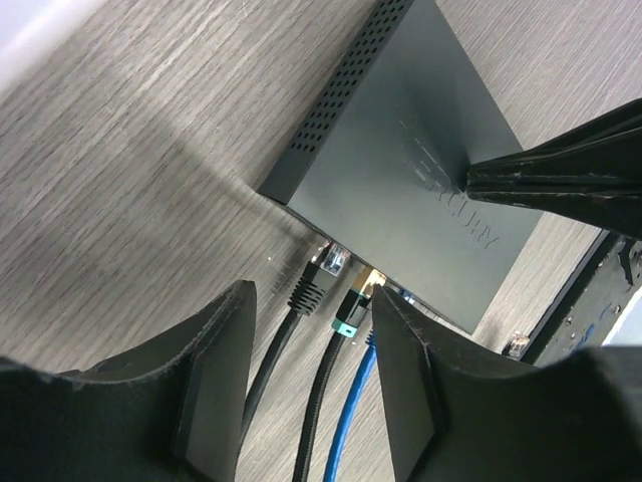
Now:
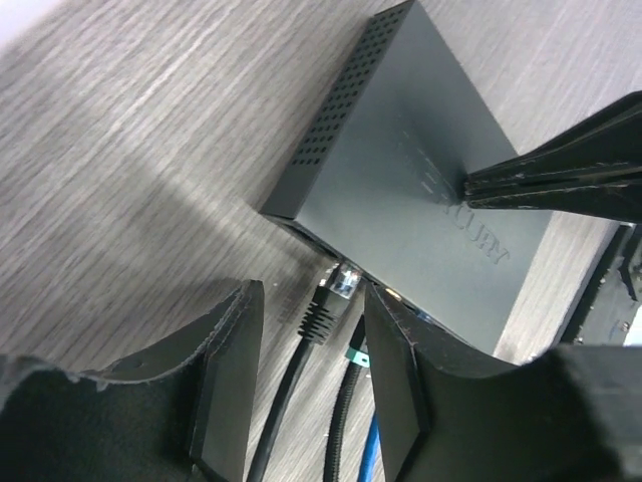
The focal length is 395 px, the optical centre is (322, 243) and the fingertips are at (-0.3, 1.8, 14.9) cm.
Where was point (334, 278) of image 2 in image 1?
[324, 256]
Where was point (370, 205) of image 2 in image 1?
[363, 191]
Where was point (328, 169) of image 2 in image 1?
[322, 157]
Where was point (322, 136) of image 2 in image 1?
[319, 122]
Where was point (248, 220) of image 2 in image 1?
[246, 198]
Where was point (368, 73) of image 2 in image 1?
[369, 63]
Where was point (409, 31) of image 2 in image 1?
[414, 20]
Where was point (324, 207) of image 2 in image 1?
[318, 191]
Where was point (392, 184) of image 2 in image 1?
[386, 171]
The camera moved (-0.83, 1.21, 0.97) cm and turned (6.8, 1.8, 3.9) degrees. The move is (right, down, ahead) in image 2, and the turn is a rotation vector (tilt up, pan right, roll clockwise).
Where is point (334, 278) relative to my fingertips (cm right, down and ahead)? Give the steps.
Same point in image 1: (324, 256)
Lens distortion: small
With the camera's turn undone = (324, 256) rotated by (-6.8, -1.8, -3.9) degrees = (314, 304)
Shift in y = 304 - 278 = 26 px
Pixels from centre = 304 - 243 = 61 px
Depth = (focal length * move down - pixels from centre * move ahead) / shift = (395 * 1.21 - 61 * 0.97) / 26 = (477.95 - 59.17) / 26 = 418.78 / 26 = 16.1 cm
Right of the camera = (x - centre x) * depth / focal length = (334 - 322) * 16.1 / 395 = 0.5 cm
Down from the camera = (y - centre y) * depth / focal length = (278 - 243) * 16.1 / 395 = 1.4 cm
From the fingertips = (right, down, depth) - fingertips = (0.5, 1.4, 16.1) - (-0.3, 1.8, 14.9) = (0.8, -0.4, 1.2) cm
Would closing now pinch that exact spot? maybe
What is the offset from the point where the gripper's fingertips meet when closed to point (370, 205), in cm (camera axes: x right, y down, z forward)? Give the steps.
Same point in image 1: (363, 191)
Lens distortion: small
With the camera's turn undone = (363, 191) rotated by (-6.8, -1.8, -3.9) degrees = (348, 236)
Shift in y = 236 - 205 = 31 px
Pixels from centre = 236 - 243 = -7 px
Depth = (focal length * move down - pixels from centre * move ahead) / shift = (395 * 1.21 - (-7) * 0.97) / 31 = (477.95 - (-6.79)) / 31 = 484.74 / 31 = 15.6 cm
Right of the camera = (x - centre x) * depth / focal length = (370 - 322) * 15.6 / 395 = 1.9 cm
Down from the camera = (y - centre y) * depth / focal length = (205 - 243) * 15.6 / 395 = -1.5 cm
From the fingertips = (right, down, depth) - fingertips = (1.9, -1.5, 15.6) - (-0.3, 1.8, 14.9) = (2.2, -3.3, 0.7) cm
Would closing now pinch that exact spot? no
